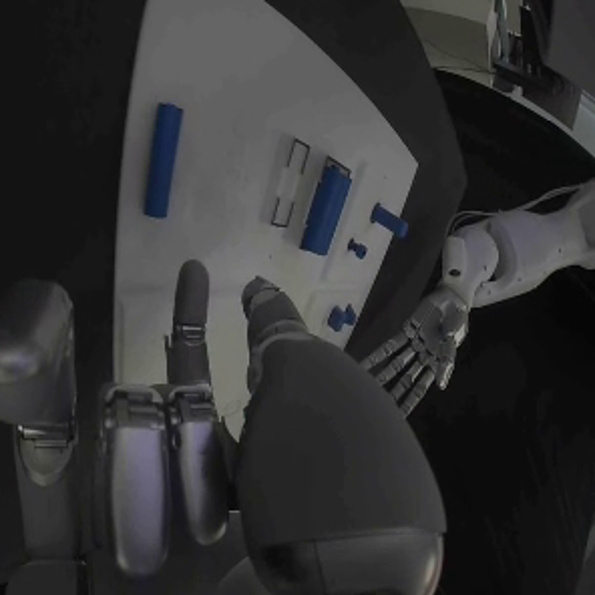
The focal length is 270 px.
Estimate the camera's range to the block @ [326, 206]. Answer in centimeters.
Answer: 23.0 cm
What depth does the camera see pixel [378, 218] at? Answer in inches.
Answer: 13.0 in
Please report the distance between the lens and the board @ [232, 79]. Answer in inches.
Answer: 6.0 in
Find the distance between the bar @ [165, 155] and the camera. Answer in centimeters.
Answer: 12.6 cm
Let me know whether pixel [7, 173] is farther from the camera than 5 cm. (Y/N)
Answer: Y
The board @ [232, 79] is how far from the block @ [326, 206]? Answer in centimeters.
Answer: 11.0 cm
